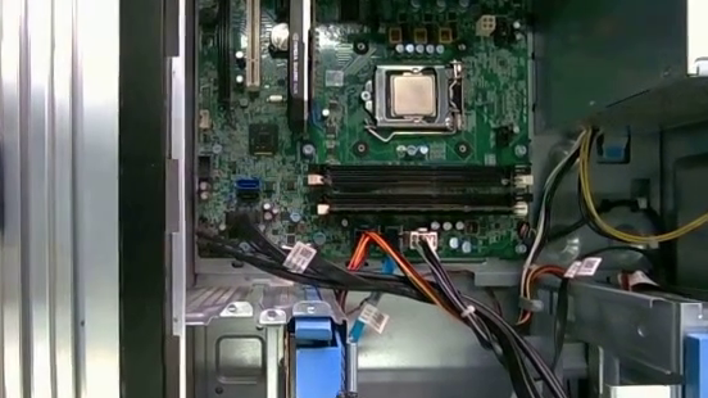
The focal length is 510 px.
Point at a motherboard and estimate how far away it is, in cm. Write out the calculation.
Pixel: (364, 63)
Endpoints: (197, 92), (527, 95)
Apparent size = √((527 − 197)² + (95 − 92)²) = 330 px
Real size ≈ 24.4 cm
Depth = focal length × real size ÷ apparent size = 510 × 24.4 ÷ 330 = 37.7 cm
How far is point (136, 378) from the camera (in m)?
0.211
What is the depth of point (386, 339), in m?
0.388
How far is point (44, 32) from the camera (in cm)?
38.4
